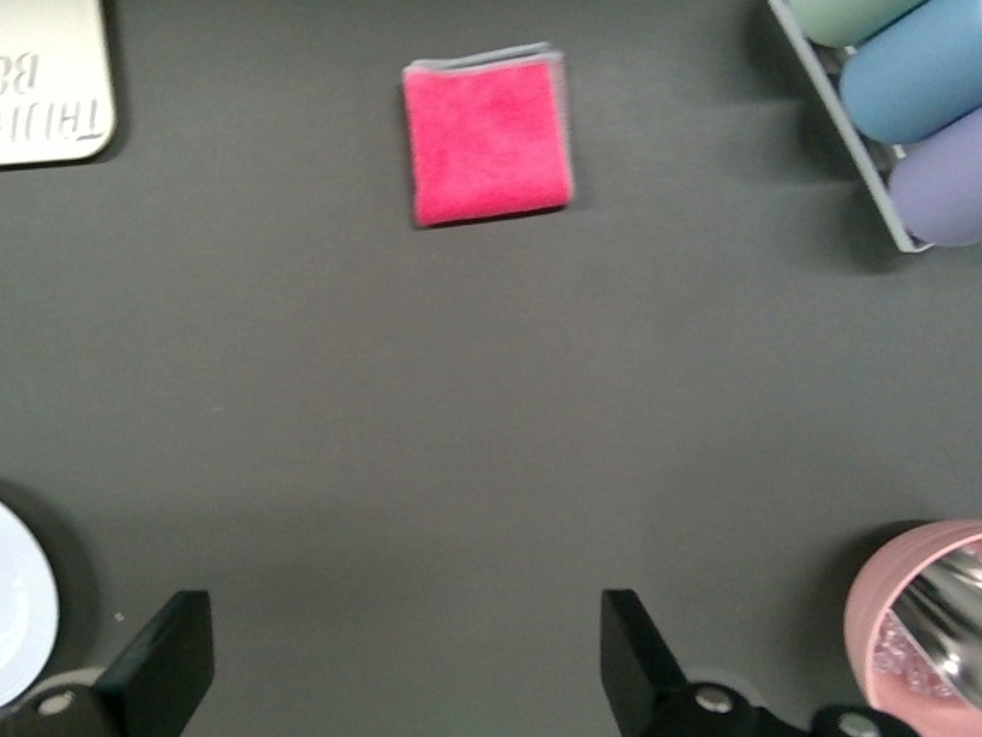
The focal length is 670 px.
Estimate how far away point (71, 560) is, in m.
0.59
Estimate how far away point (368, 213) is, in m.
0.54
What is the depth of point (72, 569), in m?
0.59
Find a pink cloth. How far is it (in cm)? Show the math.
Pixel: (488, 117)
Opposite edges: (481, 53), (496, 216)
Apparent span = √((496 - 481)² + (216 - 53)²) = 164 px
Real span ≈ 12.4 cm
Distance from the camera = focal length × real span / apparent span = 670 × 12.4 / 164 = 50.7 cm
